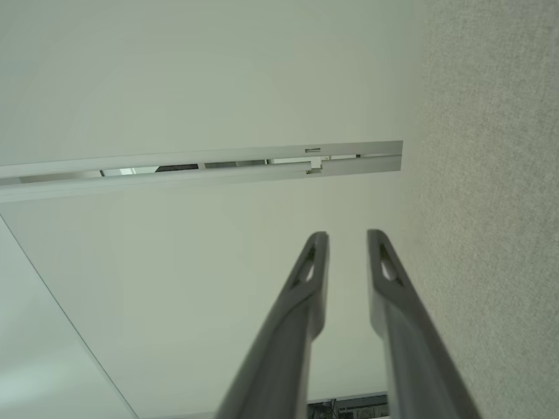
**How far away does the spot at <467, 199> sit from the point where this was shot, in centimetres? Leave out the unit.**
24.5

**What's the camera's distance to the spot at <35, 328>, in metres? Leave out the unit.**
1.035

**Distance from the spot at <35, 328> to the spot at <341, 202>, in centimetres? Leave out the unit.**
94.7

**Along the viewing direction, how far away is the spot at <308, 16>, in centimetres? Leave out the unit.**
61.7

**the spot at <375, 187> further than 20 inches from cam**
Yes

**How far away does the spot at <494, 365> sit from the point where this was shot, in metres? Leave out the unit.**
0.214

